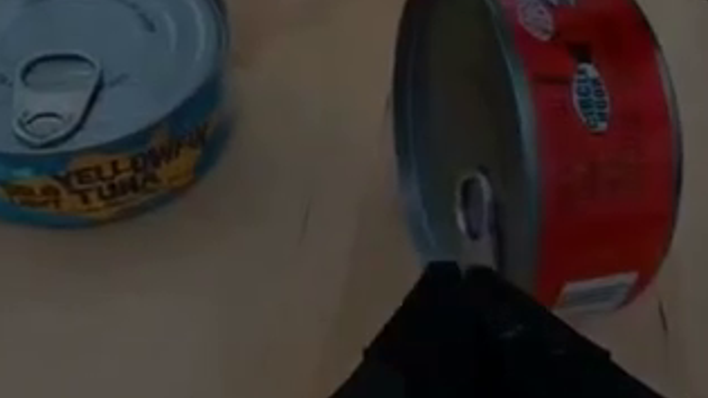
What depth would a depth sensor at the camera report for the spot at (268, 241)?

roughly 20.2 cm

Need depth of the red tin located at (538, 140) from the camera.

roughly 13.1 cm

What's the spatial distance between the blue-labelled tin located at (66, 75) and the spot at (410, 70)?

roughly 9.0 cm

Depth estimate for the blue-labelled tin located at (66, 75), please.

roughly 19.4 cm

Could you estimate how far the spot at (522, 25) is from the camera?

roughly 13.9 cm

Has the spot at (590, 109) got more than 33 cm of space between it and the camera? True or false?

false

